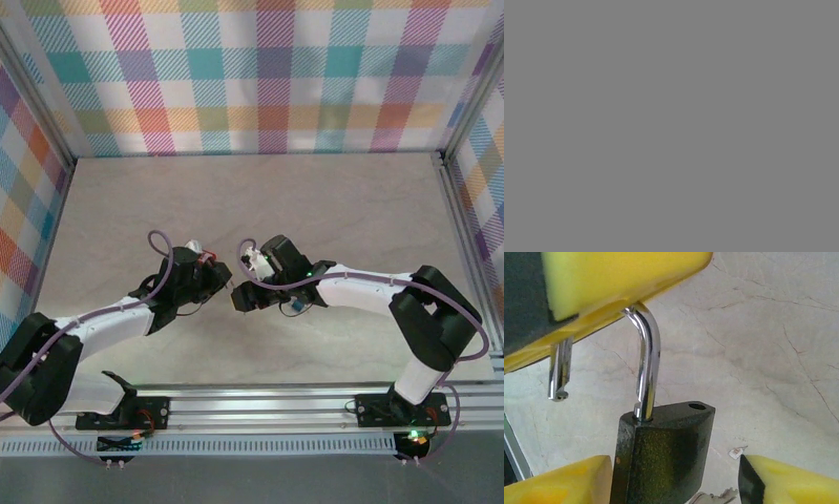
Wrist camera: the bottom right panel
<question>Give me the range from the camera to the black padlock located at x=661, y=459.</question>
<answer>The depth is 8.4 cm.</answer>
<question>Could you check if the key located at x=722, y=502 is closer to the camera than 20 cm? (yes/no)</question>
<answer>yes</answer>
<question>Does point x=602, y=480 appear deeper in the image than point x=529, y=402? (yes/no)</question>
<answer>no</answer>
